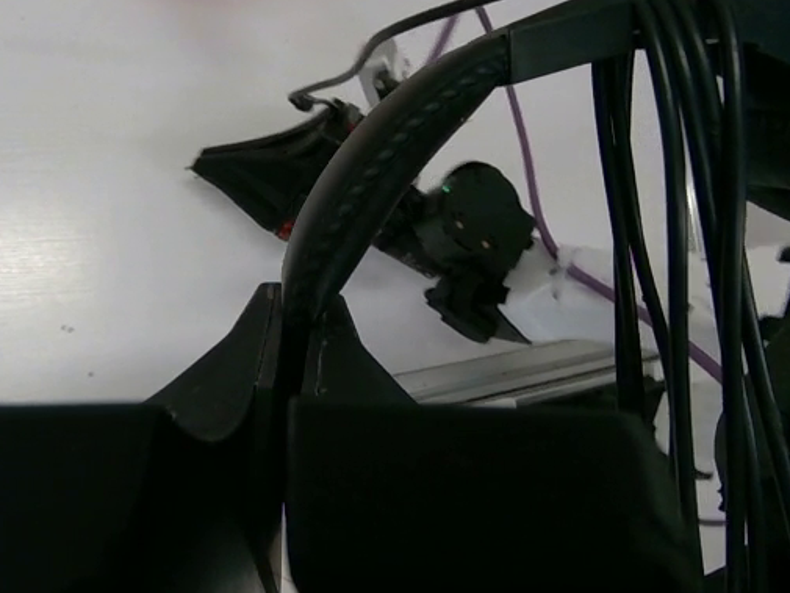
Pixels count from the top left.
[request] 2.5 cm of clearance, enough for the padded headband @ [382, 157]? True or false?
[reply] true
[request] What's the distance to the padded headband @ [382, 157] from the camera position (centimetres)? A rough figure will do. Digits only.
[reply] 11
